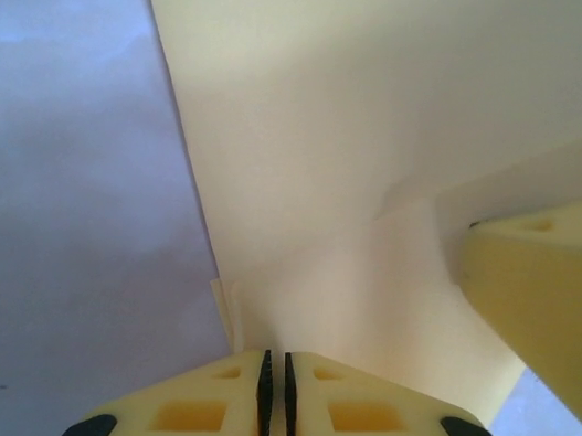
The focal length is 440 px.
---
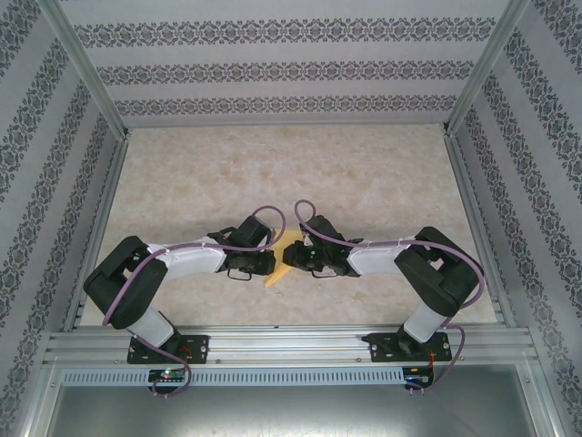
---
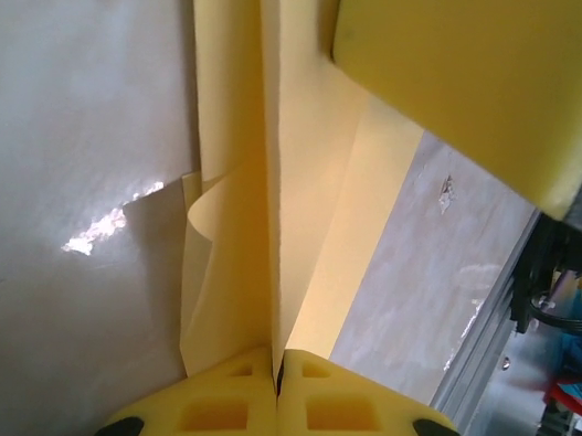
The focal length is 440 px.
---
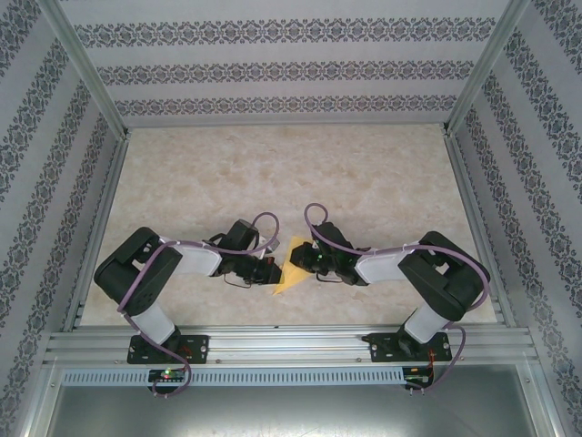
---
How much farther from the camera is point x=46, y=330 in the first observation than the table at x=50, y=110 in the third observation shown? 27 mm.
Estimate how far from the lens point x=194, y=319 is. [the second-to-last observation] About 76 mm.
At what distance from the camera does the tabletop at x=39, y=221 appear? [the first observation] About 75 mm.
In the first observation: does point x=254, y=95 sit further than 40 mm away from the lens Yes.
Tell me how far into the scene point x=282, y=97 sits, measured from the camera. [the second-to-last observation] About 72 mm.
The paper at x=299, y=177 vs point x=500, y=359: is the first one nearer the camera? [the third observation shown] Yes.
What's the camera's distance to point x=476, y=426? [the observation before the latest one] About 311 mm.
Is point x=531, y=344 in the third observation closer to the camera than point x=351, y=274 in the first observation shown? No.
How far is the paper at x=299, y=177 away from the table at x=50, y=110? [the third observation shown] About 45 mm.
